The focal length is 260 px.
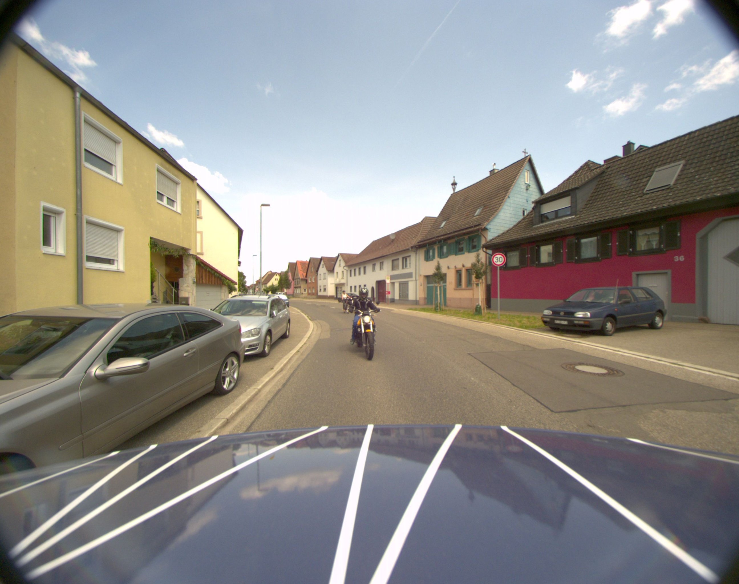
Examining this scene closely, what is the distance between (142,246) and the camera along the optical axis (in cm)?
905

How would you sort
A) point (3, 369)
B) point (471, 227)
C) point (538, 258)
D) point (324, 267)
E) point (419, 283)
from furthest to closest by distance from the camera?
1. point (324, 267)
2. point (419, 283)
3. point (471, 227)
4. point (538, 258)
5. point (3, 369)

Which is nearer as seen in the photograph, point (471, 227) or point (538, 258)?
point (538, 258)

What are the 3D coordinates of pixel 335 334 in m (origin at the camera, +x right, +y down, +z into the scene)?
(-1.40, 1.78, 10.82)

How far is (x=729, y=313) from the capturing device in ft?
29.1

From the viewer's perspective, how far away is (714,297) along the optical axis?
9184 mm

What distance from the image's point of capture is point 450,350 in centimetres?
711

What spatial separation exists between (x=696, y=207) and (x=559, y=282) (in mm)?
5550

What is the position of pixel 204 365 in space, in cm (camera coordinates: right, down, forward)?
(-219, 98, 345)

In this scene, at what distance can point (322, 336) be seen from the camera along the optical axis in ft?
34.0

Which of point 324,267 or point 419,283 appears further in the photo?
point 324,267

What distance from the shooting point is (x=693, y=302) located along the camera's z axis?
947cm

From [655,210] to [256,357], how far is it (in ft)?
49.1

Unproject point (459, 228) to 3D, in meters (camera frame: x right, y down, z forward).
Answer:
(7.44, -5.19, 21.53)

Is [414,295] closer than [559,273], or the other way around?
[559,273]

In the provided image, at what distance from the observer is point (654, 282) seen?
1056cm

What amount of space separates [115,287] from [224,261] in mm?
14554

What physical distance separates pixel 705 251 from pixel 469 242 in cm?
1201

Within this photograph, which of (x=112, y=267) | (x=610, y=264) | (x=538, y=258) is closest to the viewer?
(x=112, y=267)

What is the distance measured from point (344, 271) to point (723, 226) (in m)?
42.8

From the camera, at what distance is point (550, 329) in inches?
328

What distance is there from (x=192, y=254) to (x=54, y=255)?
19.1ft

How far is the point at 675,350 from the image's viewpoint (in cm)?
618
